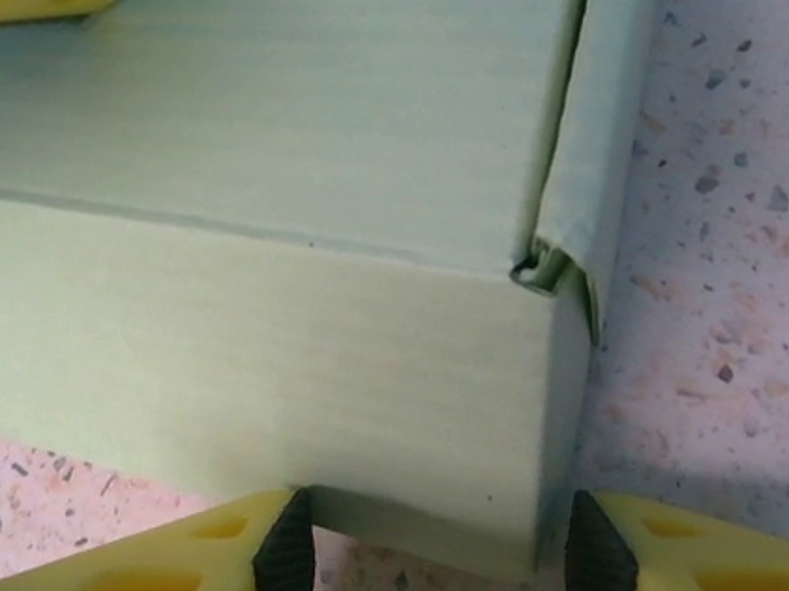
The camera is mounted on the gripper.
What is the box at [265, 227]'s position relative to the fingertips, in the tool frame (centimetres)? Format: JSON Use signs: + is right and down and forward.
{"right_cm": -1.7, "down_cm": -4.4, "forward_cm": -0.4}
